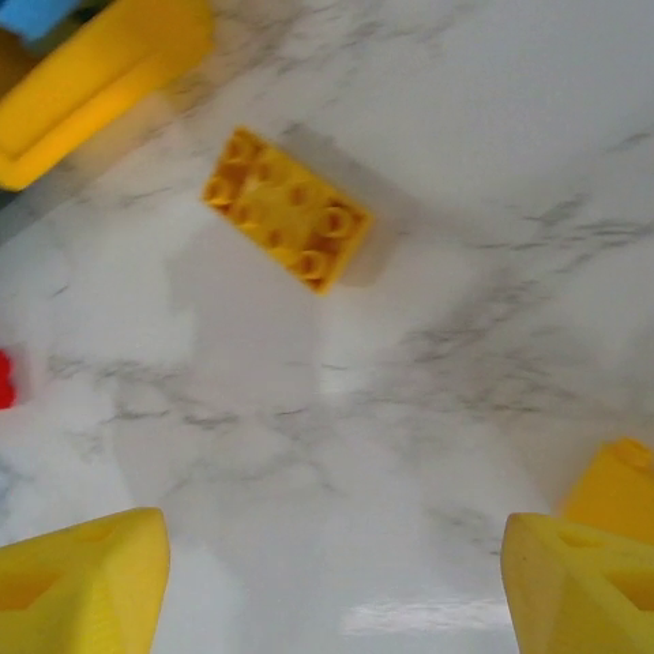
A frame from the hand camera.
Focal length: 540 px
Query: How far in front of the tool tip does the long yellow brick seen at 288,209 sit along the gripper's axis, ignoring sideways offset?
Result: Looks like 11.0 centimetres.
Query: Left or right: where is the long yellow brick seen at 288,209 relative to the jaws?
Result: Going by the photo, left.
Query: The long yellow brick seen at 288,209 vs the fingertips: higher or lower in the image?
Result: The long yellow brick seen at 288,209 is higher in the image.
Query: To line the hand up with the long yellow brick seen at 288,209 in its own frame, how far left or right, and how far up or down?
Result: Move 1.7 centimetres to the left and 3.4 centimetres up.
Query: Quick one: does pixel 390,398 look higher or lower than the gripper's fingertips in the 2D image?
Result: Pixel 390,398 is higher in the 2D image.
